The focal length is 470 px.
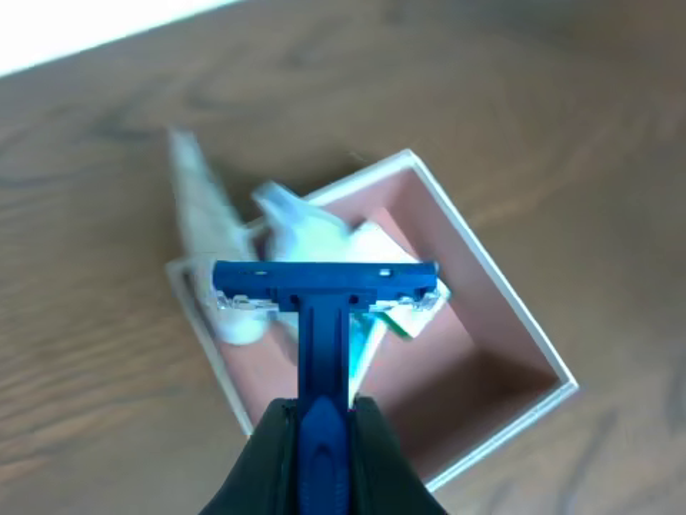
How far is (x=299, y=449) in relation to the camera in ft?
0.251

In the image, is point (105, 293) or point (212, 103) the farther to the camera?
point (212, 103)

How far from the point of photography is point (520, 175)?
460 millimetres

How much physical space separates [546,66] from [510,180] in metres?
0.158

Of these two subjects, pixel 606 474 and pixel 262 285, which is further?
pixel 606 474

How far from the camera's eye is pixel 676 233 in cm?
45.9

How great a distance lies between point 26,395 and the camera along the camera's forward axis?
1.087 feet

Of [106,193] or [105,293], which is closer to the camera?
[105,293]

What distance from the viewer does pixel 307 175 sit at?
0.429m

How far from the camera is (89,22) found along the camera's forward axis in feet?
1.389

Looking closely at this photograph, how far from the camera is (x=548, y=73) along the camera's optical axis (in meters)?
0.512

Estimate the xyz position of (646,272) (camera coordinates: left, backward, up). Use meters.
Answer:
(-0.276, -0.440, -0.014)

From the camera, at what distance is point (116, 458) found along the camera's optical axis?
12.84 inches

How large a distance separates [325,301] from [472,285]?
0.276 meters

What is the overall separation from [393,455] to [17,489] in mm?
364

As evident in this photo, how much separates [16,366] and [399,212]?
1.077 feet

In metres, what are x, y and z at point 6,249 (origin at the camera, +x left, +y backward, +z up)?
(0.282, -0.367, 0.007)

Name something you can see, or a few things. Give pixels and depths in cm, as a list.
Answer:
- container (523,345): 32.4 cm
- blue razor (323,286): 9.0 cm
